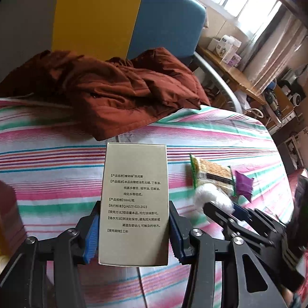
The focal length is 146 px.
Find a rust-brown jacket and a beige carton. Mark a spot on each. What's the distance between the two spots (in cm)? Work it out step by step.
Rust-brown jacket: at (110, 90), depth ~ 18.5 cm
Beige carton: at (134, 204), depth ~ 10.3 cm
Difference across the image ~ 13.9 cm
Depth difference = 18.5 - 10.3 = 8.2 cm
Total distance = sqrt(difference across the image**2 + depth difference**2) = sqrt(13.9**2 + 8.2**2) = 16.1 cm
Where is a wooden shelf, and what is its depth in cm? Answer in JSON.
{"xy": [236, 73], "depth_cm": 68.2}
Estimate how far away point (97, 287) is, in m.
0.123
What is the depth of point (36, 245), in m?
0.061
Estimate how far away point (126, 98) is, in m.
0.208
